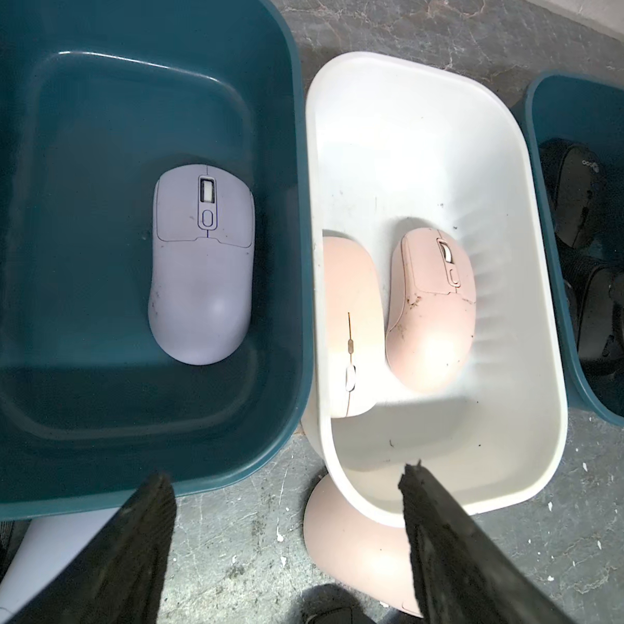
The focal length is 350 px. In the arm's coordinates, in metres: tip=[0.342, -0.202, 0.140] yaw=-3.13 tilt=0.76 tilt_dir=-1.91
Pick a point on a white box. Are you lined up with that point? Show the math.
White box: pixel (541, 378)
Going straight down, the gripper lands at: (247, 456)
Gap right in the image ≈ 0.186 m
Gap up in the image ≈ 0.031 m
Image right, in the arm's axes = (cos(yaw), sin(yaw)) = (cos(-3.13), sin(-3.13)) = (-1.000, -0.012)
Image up, in the arm's axes = (-sin(yaw), cos(yaw)) = (0.012, -1.000)
Move = gap right × image right + gap up × image up = 0.186 × (-1.000, -0.012) + 0.031 × (0.012, -1.000) = (-0.186, -0.033) m
Goal = tip + move = (0.342, -0.202) + (-0.186, -0.033) = (0.156, -0.235) m
Distance to move = √((-0.186)² + (-0.033)²) = 0.189 m
Lined up (within 0.02 m)? 0.189 ≥ 0.02, so no
